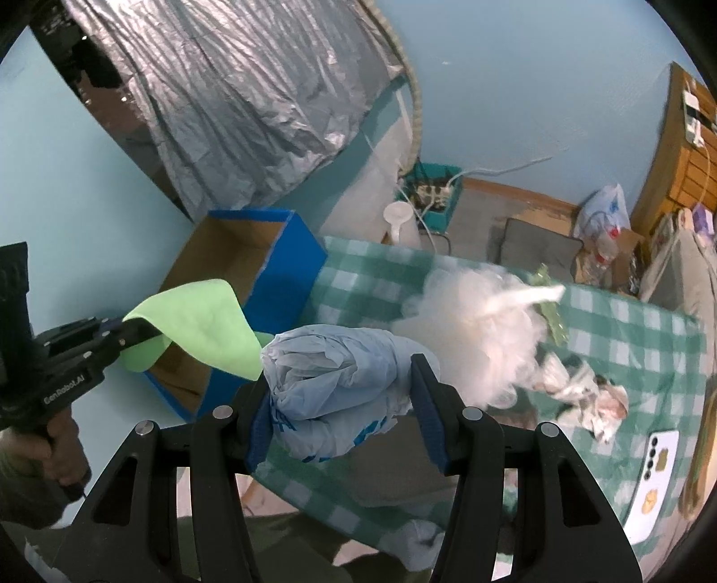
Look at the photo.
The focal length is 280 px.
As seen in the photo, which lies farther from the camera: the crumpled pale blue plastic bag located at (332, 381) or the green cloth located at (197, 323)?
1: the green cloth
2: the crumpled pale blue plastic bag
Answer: 1
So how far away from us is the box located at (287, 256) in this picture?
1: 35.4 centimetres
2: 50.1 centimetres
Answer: 1
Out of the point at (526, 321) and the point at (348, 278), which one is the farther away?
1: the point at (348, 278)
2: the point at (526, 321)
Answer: 1
